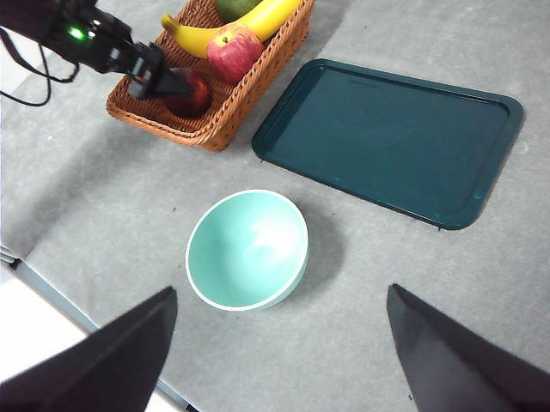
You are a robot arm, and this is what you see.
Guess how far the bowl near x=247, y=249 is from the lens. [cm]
42 cm
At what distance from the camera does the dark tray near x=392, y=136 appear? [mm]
428 mm
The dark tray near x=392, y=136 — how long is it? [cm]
27 cm
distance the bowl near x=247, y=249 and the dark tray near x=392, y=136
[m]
0.20 m
